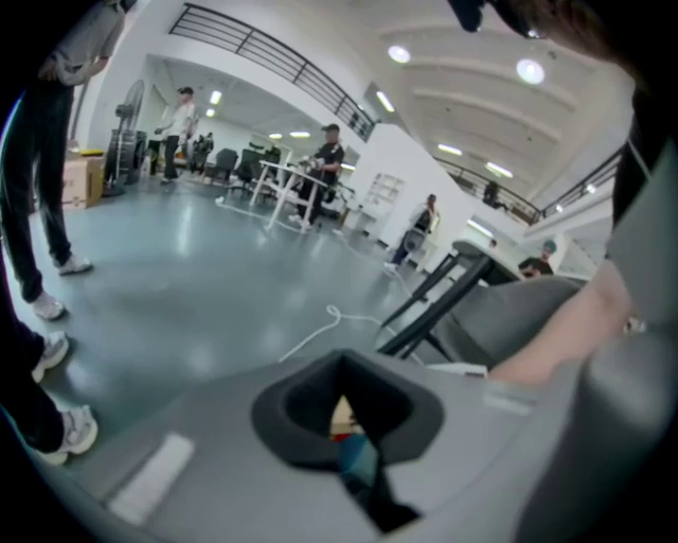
camera-nearest of pixel column 394, row 280 and pixel column 272, row 332: Pixel column 272, row 332
camera range to pixel column 372, row 303: 1340 mm
depth at pixel column 236, row 250: 1127 mm
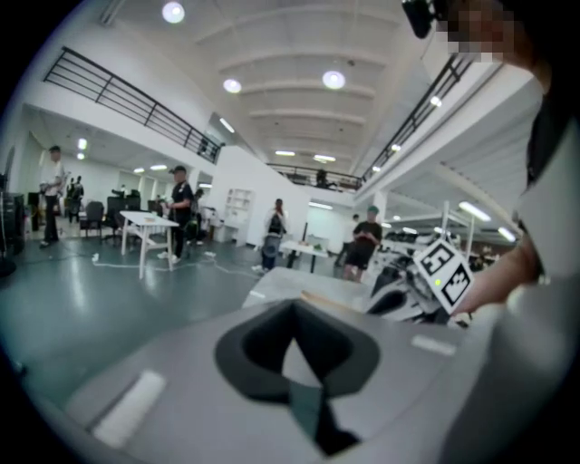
camera-nearest of pixel column 176, row 256 and pixel column 403, row 199: Pixel column 176, row 256
camera range to pixel column 335, row 298: 651 mm
depth at pixel column 403, row 193: 3244 mm
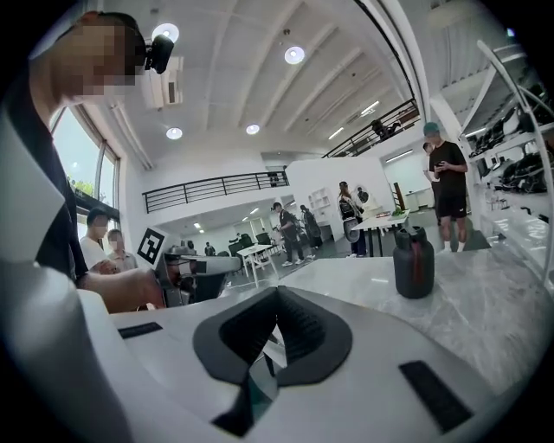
camera-nearest of pixel column 211, row 133 and pixel column 282, row 284: Pixel column 282, row 284
camera range to pixel column 386, row 186: 2823 mm
depth at pixel column 375, row 190: 3096 mm
